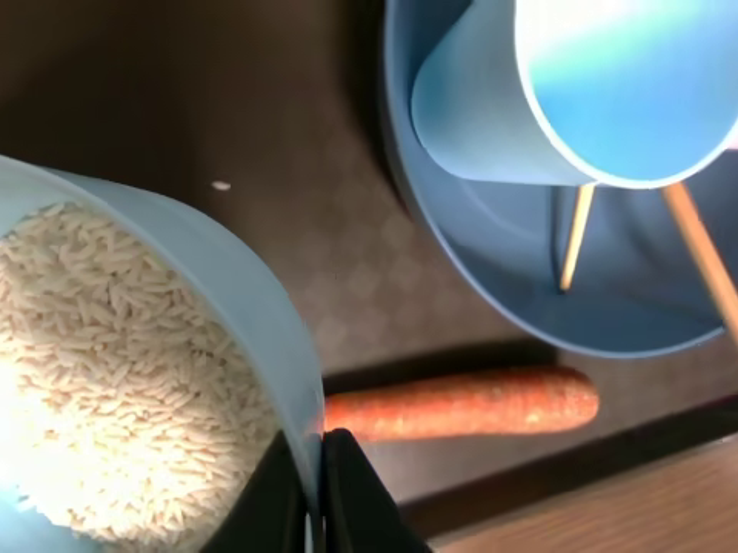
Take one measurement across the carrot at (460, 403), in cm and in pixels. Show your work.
Actual span ≈ 2.3 cm
Edges: (459, 375), (462, 435)
Apparent span = √((462 - 459)² + (435 - 375)²) = 60 px
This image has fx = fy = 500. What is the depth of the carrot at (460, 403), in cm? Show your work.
Depth = focal length × actual span / apparent span = 500 × 2.3 / 60 = 19.2 cm
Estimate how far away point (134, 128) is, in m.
0.18
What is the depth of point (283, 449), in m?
0.08
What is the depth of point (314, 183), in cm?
19.6
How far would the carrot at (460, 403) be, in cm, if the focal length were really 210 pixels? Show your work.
Depth = focal length × actual span / apparent span = 210 × 2.3 / 60 = 8.0 cm
